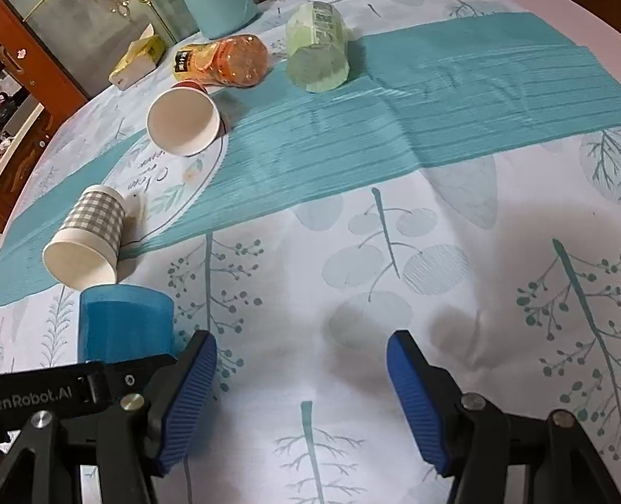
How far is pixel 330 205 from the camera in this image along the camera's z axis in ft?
0.726

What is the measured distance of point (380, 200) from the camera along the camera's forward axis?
0.209 m

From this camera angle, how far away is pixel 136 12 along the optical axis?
1.781ft

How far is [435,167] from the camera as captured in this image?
0.207 metres

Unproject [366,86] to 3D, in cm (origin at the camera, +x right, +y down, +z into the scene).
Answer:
(5.1, -15.0, 27.4)

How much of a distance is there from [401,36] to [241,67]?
0.182m

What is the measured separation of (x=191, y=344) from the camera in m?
0.106

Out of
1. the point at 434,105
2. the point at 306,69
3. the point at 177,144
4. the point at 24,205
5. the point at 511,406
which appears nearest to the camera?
the point at 511,406

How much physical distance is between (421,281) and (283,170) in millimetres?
138

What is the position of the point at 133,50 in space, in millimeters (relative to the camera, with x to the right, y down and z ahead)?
(-355, -407, 512)

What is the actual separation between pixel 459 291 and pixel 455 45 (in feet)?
0.864

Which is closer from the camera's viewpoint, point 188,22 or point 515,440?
point 515,440

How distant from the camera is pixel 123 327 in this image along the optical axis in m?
0.155

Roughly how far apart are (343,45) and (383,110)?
8.0cm

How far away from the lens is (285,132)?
0.911 feet

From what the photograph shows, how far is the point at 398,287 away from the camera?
17.8cm

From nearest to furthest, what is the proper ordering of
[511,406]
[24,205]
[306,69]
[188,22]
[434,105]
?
[511,406] → [434,105] → [306,69] → [24,205] → [188,22]

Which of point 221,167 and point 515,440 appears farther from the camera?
point 221,167

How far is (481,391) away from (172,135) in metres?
0.324

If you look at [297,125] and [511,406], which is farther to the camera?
[297,125]

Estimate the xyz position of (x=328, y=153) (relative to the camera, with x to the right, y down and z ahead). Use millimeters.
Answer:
(14, -75, 247)

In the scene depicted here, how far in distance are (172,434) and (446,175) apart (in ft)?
0.669

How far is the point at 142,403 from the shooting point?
0.245ft
